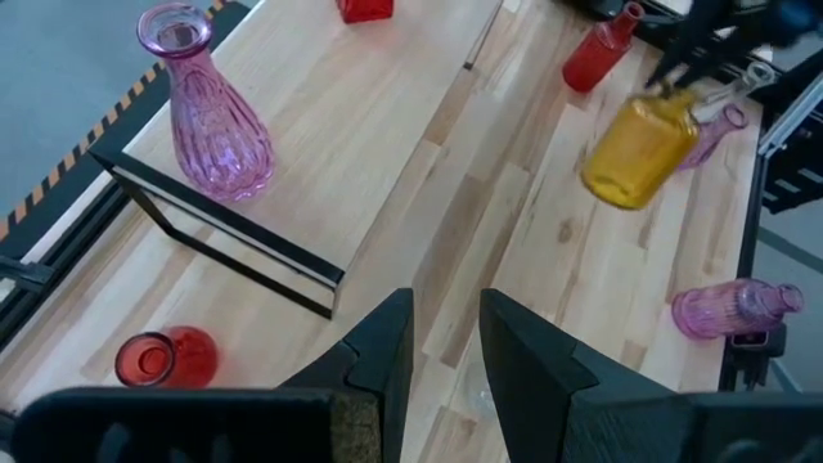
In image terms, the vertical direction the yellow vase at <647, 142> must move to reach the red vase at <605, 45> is up.
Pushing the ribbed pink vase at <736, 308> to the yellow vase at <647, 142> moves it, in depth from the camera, closer
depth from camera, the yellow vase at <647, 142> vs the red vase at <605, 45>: closer
